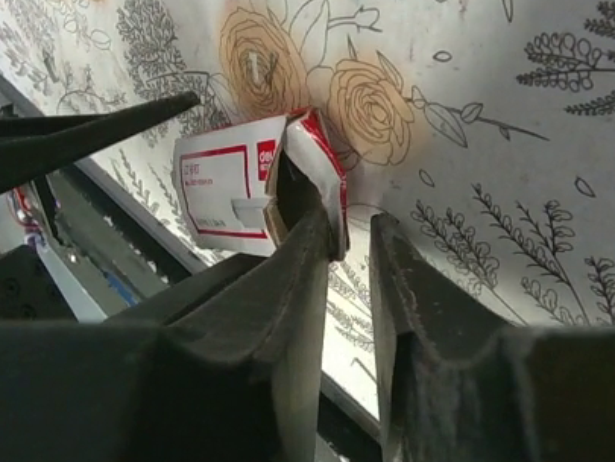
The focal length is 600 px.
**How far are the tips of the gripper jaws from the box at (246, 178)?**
33 mm

